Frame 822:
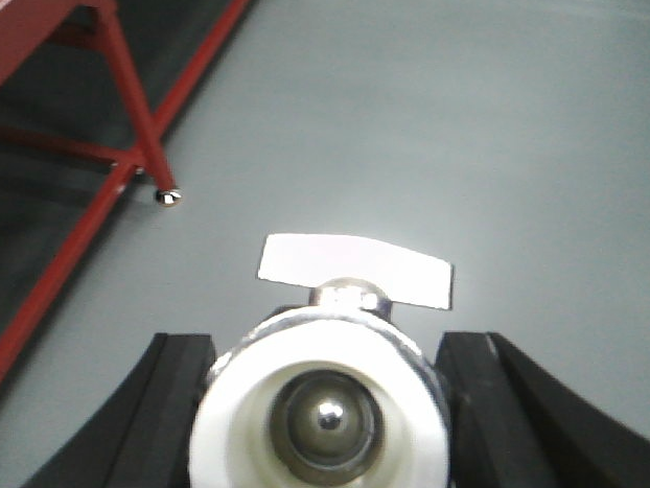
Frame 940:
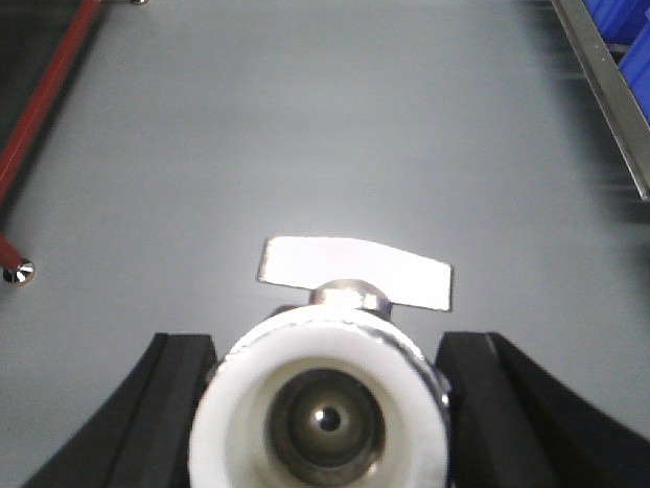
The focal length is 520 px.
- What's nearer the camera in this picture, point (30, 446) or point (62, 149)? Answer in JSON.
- {"value": "point (30, 446)"}
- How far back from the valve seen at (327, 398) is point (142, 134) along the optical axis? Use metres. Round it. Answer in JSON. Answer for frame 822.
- {"value_m": 1.2}
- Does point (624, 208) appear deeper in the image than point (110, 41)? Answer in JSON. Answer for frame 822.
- {"value": true}
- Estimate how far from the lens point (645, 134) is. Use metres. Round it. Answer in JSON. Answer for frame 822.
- {"value_m": 1.6}
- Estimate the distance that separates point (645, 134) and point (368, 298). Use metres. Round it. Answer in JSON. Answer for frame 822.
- {"value_m": 1.8}
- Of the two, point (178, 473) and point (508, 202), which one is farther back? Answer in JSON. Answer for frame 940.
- {"value": "point (508, 202)"}
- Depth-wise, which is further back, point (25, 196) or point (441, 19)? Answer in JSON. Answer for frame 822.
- {"value": "point (441, 19)"}
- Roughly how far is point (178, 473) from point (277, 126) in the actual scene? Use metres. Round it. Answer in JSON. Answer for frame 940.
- {"value_m": 1.6}
